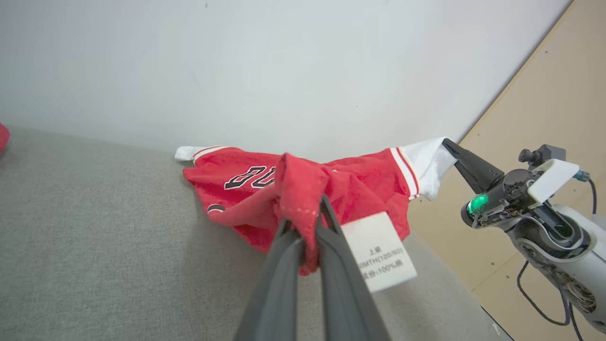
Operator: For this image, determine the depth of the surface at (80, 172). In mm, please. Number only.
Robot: 272
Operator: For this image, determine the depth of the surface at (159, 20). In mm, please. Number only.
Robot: 476
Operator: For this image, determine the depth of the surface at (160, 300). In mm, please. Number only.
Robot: 196
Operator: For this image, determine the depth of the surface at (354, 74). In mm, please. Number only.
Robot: 793
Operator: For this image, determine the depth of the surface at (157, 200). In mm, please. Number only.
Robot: 287
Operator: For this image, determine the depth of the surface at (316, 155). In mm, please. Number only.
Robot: 934
